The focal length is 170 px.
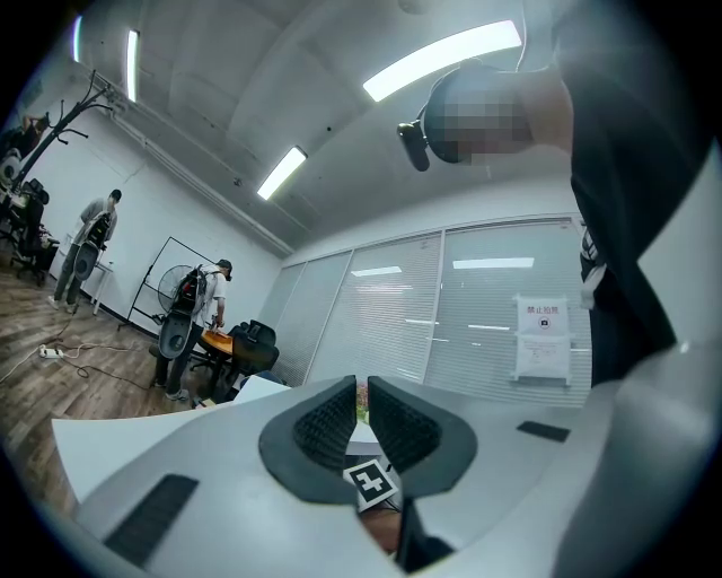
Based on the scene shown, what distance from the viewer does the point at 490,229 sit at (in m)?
1.273

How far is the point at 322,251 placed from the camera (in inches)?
117.54

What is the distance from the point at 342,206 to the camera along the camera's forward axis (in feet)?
11.289

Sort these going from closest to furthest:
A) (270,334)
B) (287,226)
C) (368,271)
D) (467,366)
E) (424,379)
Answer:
1. (467,366)
2. (424,379)
3. (270,334)
4. (368,271)
5. (287,226)

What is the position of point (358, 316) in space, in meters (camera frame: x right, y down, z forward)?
(-0.034, 0.289, 1.792)

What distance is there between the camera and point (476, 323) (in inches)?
41.91

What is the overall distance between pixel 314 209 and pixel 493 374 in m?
4.267

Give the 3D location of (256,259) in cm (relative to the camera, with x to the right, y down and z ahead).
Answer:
(-254.2, -74.3, 372.9)

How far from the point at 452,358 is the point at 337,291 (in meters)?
1.540

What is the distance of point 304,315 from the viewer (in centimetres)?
244.6

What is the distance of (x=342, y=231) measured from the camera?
2.865 m

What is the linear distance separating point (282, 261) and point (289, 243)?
51.1cm

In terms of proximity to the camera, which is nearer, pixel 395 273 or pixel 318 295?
pixel 395 273

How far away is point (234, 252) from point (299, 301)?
224.7 centimetres

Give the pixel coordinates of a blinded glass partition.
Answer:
[451,305]

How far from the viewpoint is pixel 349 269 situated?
226.4 cm

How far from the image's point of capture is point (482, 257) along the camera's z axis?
1.230 meters
